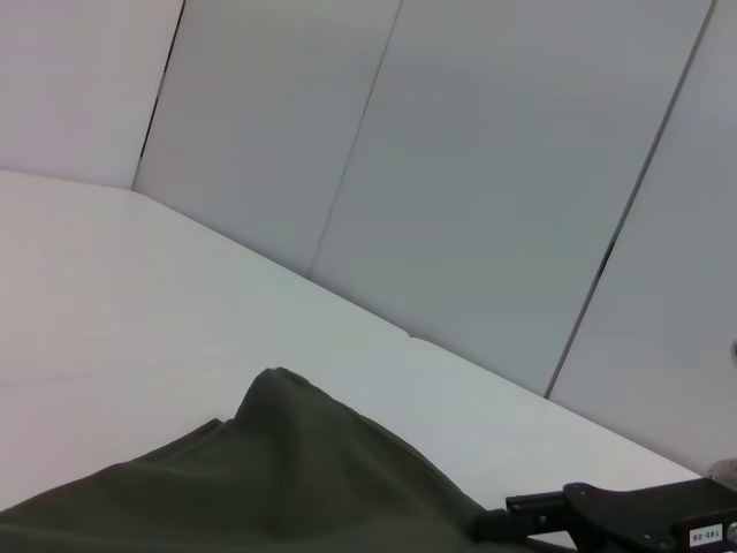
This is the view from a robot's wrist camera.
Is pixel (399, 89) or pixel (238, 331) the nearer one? pixel (238, 331)
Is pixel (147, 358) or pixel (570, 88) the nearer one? pixel (147, 358)
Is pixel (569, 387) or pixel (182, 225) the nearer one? pixel (569, 387)
